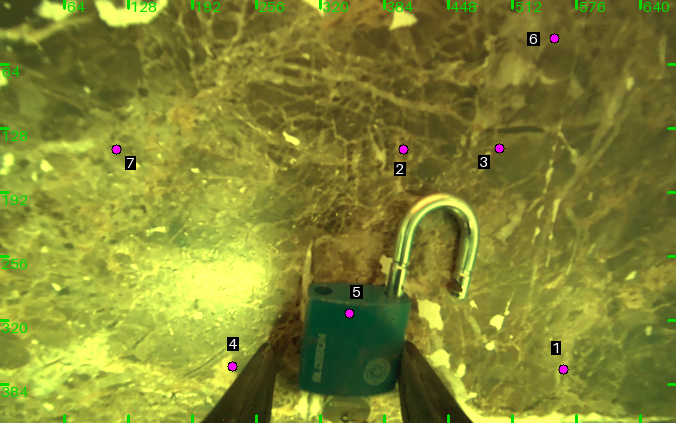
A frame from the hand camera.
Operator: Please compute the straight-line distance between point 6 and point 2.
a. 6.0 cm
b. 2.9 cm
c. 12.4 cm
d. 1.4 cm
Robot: a
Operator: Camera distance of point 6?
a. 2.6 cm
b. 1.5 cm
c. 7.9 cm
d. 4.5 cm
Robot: c
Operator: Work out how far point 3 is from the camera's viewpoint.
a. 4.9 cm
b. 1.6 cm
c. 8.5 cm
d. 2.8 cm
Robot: c
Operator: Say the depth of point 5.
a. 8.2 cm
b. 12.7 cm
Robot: a
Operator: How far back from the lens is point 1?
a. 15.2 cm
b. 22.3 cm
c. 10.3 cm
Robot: c
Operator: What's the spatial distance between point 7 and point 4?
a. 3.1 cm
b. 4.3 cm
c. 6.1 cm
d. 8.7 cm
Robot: d
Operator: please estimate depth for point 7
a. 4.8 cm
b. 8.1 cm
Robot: b
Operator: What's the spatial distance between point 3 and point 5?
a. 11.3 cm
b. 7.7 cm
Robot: b
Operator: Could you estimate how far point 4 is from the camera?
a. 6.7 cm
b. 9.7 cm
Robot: b
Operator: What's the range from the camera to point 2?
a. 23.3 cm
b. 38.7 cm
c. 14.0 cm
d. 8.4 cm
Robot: d
